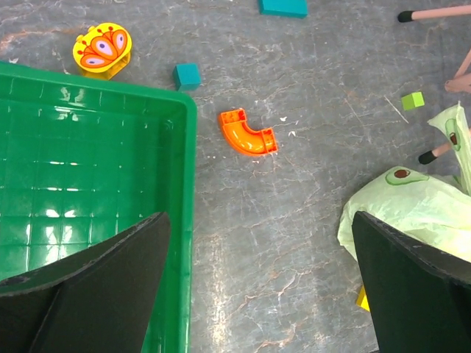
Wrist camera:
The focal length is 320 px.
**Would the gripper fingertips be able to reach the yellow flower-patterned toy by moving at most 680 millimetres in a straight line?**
yes

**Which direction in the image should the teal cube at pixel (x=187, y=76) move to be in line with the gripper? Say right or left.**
right

